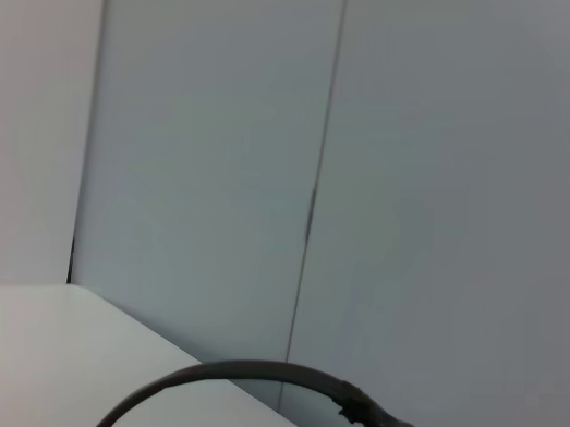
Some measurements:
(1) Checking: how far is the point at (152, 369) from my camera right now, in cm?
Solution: 62.7 centimeters
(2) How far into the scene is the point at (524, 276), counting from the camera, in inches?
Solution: 17.9 inches
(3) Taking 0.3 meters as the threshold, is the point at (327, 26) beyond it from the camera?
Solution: yes
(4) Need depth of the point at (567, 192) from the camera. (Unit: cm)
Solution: 43.4 centimeters
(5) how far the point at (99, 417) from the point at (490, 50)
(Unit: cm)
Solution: 40.2 centimeters
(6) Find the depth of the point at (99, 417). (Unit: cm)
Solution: 51.5 centimeters
